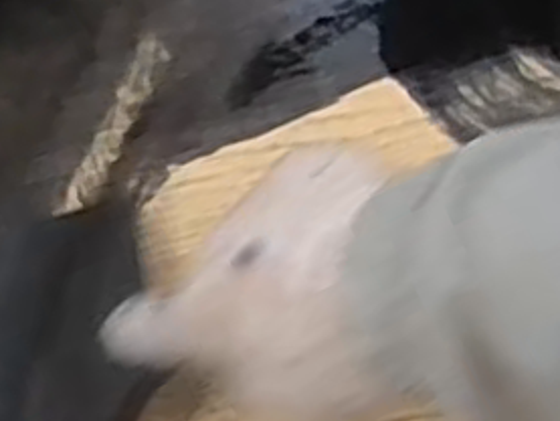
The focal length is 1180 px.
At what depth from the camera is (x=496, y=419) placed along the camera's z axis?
0.373 metres

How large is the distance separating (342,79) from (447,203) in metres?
0.280

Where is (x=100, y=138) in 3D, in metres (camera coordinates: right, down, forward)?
(-0.092, -0.037, 0.608)

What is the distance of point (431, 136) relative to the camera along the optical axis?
0.620 metres

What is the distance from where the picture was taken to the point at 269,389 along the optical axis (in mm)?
411

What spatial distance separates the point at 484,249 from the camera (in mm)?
366

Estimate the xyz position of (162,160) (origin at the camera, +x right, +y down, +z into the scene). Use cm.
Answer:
(-6.0, -2.5, 60.6)

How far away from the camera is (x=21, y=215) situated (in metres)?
0.584

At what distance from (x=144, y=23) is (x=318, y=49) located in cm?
9.6

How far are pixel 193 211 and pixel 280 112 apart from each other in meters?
0.078

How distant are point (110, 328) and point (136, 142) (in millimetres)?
148

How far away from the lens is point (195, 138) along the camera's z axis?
614 mm

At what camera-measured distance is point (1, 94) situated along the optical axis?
620 millimetres

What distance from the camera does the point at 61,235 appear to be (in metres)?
0.575

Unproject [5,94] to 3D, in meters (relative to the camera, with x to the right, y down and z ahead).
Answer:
(-0.144, -0.061, 0.620)

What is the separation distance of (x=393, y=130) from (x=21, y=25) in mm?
210

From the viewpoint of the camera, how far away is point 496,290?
36.6 cm

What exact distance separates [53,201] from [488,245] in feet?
0.936
